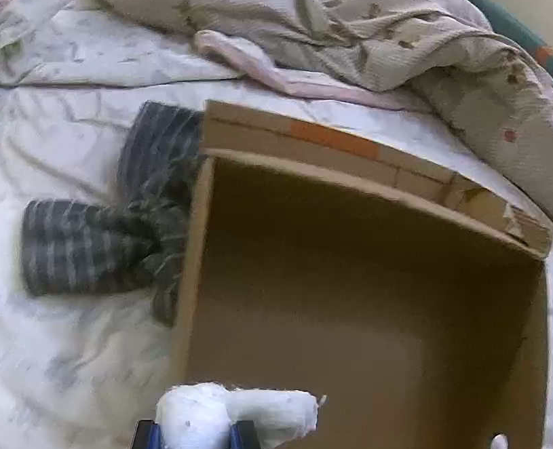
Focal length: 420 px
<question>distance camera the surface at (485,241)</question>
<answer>The surface at (485,241) sits about 29.2 centimetres away.</answer>
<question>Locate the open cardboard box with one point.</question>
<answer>(361,302)</answer>
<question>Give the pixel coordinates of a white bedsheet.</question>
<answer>(36,376)</answer>
